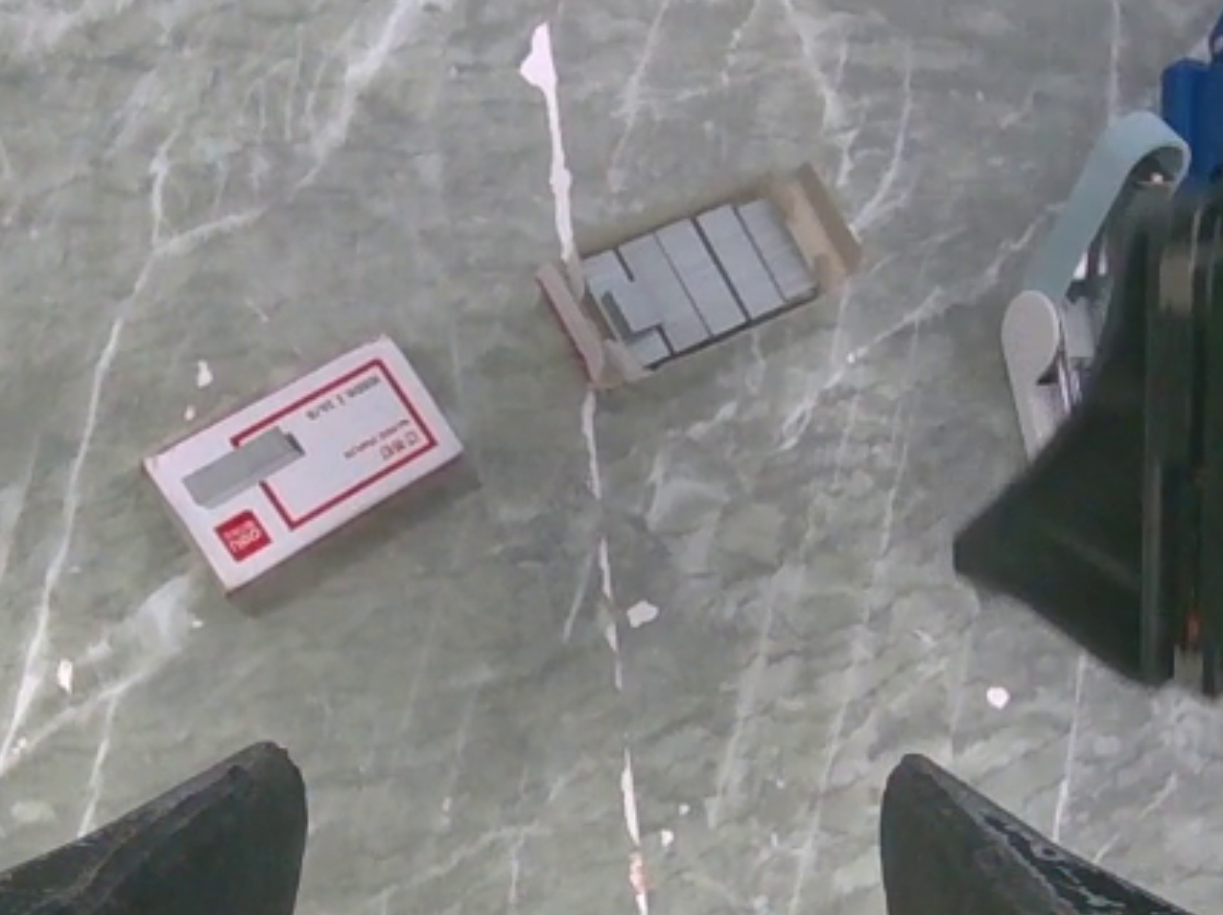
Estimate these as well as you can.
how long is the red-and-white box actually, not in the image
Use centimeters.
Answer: 6.8
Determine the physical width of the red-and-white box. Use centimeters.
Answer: 3.6
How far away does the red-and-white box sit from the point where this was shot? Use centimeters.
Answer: 30.2
